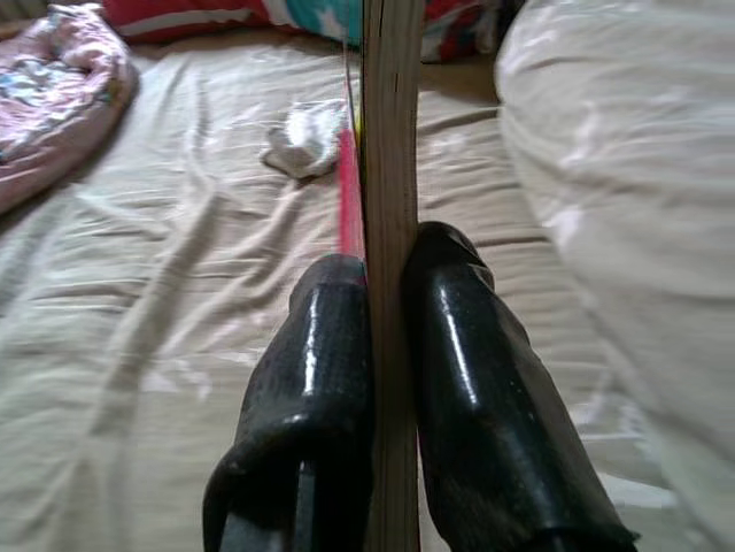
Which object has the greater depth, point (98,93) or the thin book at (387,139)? point (98,93)
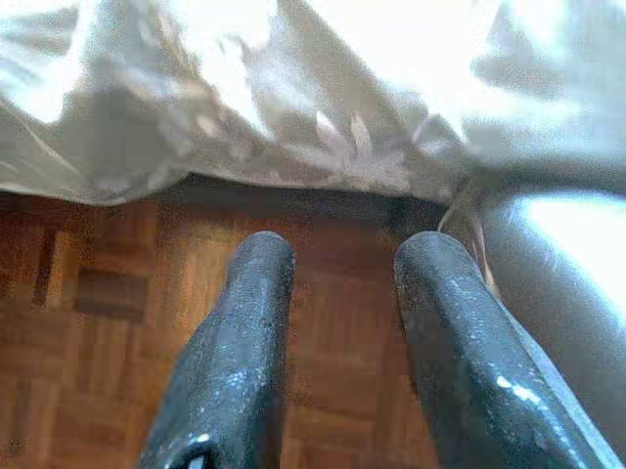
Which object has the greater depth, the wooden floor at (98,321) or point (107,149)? the wooden floor at (98,321)
